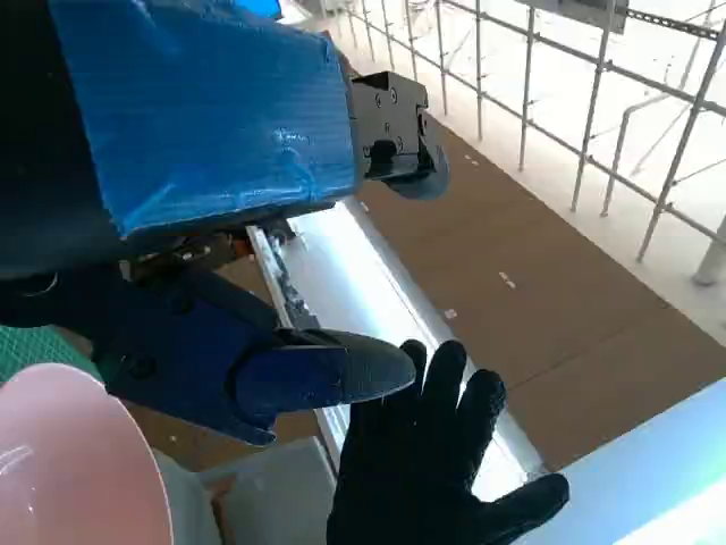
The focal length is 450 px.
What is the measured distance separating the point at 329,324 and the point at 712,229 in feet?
6.748

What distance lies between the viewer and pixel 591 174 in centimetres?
275.7

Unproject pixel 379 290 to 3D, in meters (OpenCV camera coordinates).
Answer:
(0.104, 0.086, 2.606)

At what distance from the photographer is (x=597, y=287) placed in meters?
1.929

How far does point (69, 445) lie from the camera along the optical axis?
1.159 feet

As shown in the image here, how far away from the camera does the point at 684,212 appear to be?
2365 millimetres

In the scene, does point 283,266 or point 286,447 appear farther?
point 283,266

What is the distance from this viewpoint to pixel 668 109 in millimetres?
2296

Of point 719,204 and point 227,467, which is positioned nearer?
point 227,467

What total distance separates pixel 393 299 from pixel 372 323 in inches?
7.27

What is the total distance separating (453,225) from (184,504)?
179.8cm

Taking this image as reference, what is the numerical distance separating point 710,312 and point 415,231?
148.9cm

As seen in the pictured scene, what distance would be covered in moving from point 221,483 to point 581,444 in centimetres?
123.0

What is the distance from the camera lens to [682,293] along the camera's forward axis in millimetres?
2228

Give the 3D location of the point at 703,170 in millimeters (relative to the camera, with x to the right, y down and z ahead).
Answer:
(1750, -534, 2251)

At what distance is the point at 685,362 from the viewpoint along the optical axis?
1627mm

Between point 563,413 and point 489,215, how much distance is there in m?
1.130

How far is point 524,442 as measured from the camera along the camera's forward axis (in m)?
1.630

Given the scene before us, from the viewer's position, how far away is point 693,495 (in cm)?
90.3

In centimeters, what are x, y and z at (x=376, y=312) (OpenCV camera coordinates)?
(8.1, 21.0, 250.8)
